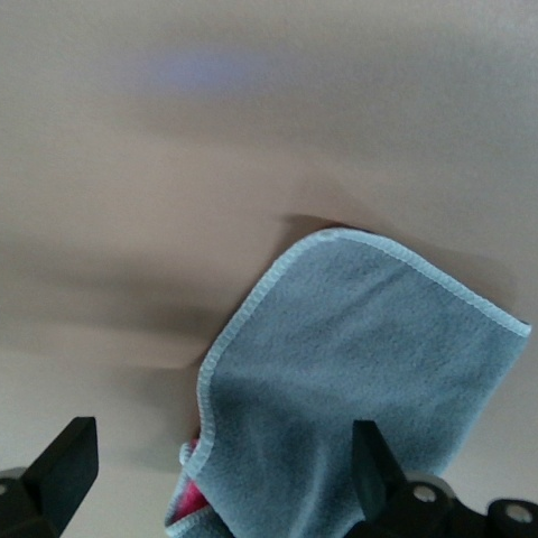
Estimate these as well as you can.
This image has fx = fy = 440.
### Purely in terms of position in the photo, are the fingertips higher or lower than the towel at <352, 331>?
lower

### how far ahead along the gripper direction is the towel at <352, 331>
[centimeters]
about 4.2 cm

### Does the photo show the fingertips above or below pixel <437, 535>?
above

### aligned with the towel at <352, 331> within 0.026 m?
nope

